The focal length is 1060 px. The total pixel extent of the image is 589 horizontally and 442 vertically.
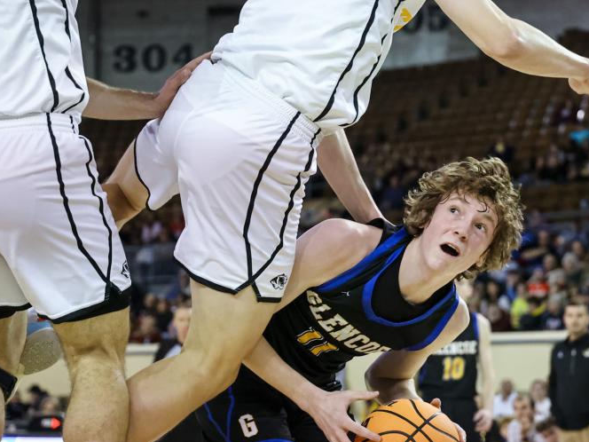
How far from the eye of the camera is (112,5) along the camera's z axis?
27713 millimetres

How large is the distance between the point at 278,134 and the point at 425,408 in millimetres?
1221

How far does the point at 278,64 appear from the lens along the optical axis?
3733 mm

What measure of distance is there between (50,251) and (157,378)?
579 millimetres

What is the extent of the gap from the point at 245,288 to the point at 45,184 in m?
0.75

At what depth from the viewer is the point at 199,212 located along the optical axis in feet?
12.2

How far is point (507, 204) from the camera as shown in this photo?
424 centimetres

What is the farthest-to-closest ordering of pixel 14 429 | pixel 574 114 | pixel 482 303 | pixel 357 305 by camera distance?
pixel 574 114 → pixel 482 303 → pixel 14 429 → pixel 357 305

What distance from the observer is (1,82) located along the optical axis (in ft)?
11.5

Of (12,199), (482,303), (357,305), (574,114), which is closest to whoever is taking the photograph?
(12,199)

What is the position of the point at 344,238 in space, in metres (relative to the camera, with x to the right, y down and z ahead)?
(0.19, 0.07, 4.09)

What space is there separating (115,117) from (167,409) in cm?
129

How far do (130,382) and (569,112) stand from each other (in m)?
18.0

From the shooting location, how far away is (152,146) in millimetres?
4105

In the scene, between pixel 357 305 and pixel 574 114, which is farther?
pixel 574 114

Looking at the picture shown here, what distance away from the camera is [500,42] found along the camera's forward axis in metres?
3.61

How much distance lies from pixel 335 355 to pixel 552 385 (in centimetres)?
609

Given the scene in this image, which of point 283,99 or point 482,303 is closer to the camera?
point 283,99

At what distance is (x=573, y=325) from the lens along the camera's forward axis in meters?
9.90

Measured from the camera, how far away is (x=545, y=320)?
43.4 feet

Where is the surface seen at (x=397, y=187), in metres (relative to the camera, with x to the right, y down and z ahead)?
(1.90, -0.61, 19.46)

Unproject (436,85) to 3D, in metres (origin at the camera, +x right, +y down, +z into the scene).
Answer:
(3.33, -3.16, 24.70)

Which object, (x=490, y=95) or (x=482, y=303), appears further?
(x=490, y=95)
